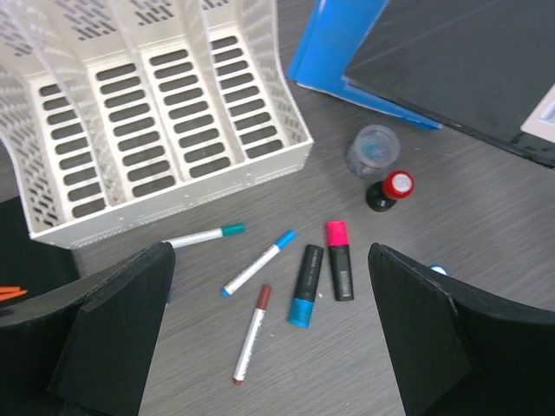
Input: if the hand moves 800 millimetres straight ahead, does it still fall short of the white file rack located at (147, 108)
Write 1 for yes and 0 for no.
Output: 0
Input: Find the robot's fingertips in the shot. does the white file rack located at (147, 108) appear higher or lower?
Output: Higher.
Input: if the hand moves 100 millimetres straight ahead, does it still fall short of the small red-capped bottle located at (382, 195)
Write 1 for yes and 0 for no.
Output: 1
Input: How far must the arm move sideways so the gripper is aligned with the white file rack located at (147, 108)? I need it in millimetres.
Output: Left 183 millimetres.
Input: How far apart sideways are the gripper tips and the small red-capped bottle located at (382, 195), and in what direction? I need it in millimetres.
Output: Right 145 millimetres.
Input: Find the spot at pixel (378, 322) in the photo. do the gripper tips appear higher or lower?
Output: Higher.
